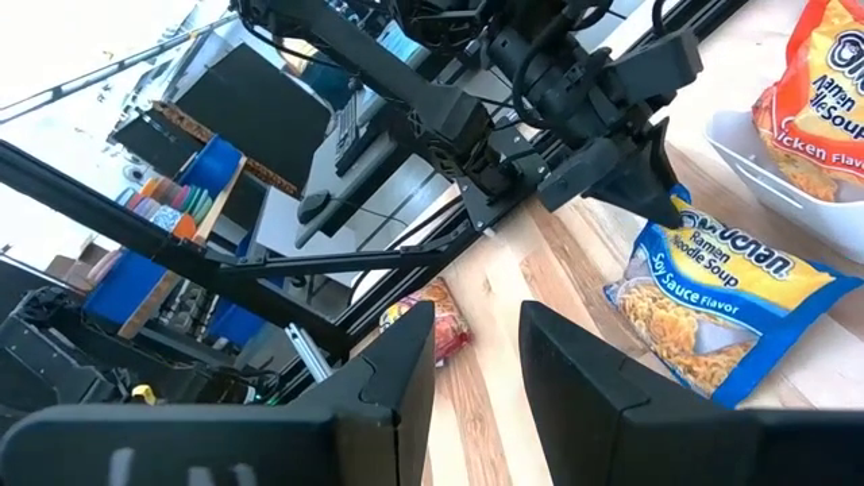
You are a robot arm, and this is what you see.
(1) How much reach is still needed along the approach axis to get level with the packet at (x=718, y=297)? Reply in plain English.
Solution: 16.4 cm or so.
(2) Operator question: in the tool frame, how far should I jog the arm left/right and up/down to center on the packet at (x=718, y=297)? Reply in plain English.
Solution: Go 17.7 cm to the right and 7.9 cm down.
